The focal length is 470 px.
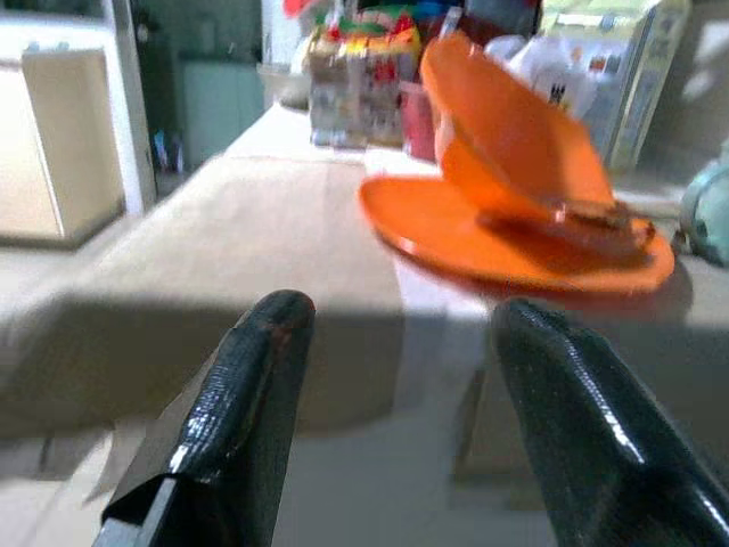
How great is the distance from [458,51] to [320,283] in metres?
0.247

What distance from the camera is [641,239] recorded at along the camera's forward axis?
33.8cm

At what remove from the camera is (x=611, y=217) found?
0.346 m

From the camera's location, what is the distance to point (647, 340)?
0.886ft

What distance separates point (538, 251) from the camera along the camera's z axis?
1.060ft

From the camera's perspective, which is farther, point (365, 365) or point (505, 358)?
point (365, 365)

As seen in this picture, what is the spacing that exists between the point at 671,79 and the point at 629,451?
2.436 ft

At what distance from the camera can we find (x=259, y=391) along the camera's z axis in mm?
65

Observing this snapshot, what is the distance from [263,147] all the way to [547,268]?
389 mm

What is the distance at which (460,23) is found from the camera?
2.058 feet

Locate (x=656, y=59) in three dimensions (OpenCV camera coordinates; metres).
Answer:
(0.336, -0.249, 0.537)

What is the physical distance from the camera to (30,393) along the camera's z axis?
0.831 feet

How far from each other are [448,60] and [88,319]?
1.045 ft

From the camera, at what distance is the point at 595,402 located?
0.211ft

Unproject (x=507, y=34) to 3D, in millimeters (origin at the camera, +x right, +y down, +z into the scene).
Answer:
(186, -320, 618)

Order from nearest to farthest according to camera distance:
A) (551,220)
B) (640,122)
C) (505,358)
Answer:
1. (505,358)
2. (551,220)
3. (640,122)

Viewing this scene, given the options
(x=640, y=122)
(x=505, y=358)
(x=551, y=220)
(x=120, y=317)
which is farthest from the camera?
(x=640, y=122)

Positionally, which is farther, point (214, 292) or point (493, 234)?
point (493, 234)

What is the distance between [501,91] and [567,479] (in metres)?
0.407

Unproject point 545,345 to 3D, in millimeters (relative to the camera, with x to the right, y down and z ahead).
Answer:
(30, 13, 79)

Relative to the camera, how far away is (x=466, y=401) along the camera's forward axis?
29.1 cm

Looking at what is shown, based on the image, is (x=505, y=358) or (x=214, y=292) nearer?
(x=505, y=358)

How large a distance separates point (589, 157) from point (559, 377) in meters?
0.400
